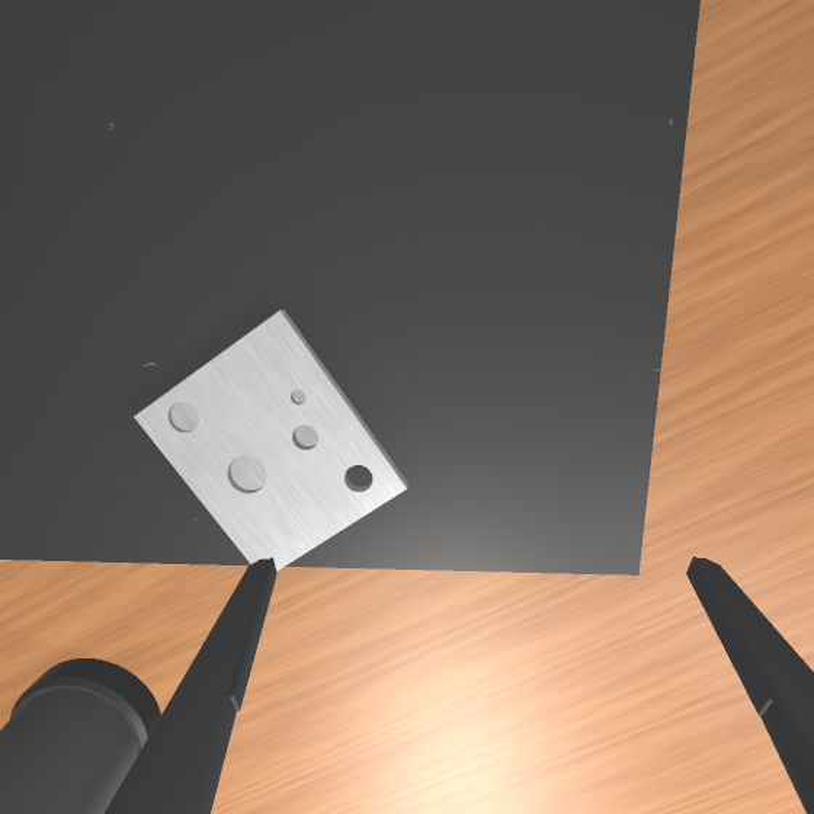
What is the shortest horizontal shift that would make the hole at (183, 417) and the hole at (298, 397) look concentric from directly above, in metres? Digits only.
0.07
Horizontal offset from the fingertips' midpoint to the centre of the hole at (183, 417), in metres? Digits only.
0.15
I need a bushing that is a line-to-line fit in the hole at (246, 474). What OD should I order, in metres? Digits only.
0.02
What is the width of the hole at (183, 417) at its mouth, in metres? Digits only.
0.02
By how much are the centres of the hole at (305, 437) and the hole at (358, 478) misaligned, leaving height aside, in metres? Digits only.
0.04
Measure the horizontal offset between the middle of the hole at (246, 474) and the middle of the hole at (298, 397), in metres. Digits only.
0.06
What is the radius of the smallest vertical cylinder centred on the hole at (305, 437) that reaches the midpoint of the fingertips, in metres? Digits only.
0.08
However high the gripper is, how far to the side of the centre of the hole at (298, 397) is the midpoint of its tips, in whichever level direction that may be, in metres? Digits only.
0.08
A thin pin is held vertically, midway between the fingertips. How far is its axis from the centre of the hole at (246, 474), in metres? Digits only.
0.12
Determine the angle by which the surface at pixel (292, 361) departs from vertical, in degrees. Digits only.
90
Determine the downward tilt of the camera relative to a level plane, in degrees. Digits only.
78
